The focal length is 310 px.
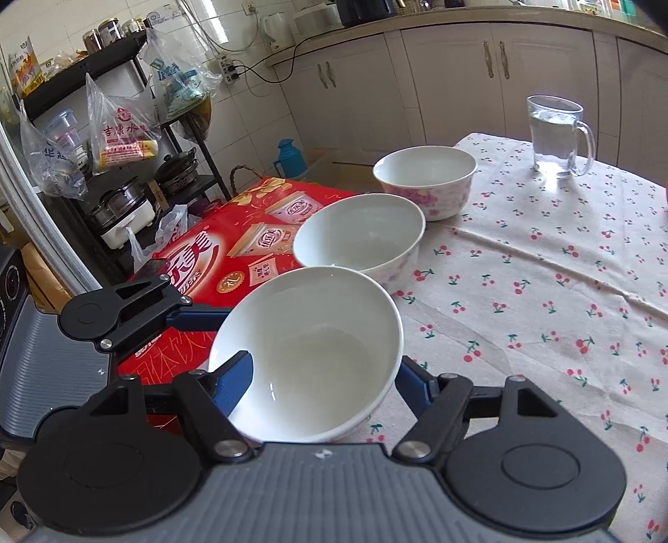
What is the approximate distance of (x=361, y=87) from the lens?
1.210 m

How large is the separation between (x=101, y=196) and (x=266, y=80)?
41.70 inches

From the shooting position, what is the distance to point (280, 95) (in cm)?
152.6

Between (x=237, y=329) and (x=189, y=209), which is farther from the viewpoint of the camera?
(x=189, y=209)

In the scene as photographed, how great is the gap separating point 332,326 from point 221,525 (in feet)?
0.466

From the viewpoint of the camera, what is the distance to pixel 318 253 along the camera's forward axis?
272mm

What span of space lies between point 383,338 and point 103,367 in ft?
0.468

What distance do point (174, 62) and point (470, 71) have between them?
105.6 cm

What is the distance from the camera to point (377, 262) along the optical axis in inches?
11.09

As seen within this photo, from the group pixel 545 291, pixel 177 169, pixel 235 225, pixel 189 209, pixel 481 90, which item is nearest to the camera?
pixel 545 291

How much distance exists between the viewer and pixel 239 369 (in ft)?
0.412

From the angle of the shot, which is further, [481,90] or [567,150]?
[481,90]

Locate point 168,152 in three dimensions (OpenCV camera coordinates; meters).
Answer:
(-0.752, -0.652, 1.269)

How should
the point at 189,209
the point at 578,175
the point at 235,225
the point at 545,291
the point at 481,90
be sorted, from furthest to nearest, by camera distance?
the point at 189,209 → the point at 481,90 → the point at 235,225 → the point at 578,175 → the point at 545,291

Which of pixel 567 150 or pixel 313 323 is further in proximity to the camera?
pixel 567 150

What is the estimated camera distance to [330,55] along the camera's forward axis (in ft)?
3.829

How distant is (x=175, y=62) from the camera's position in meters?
0.789

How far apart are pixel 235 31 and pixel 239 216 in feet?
4.788

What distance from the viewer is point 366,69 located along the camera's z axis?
111.4cm

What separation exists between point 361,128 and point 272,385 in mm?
1506

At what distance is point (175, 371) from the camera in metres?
0.294

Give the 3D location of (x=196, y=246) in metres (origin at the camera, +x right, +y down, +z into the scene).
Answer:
(-0.214, -0.068, 0.489)

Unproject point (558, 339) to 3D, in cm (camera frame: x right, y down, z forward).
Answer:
(16.7, 3.7, 17.2)
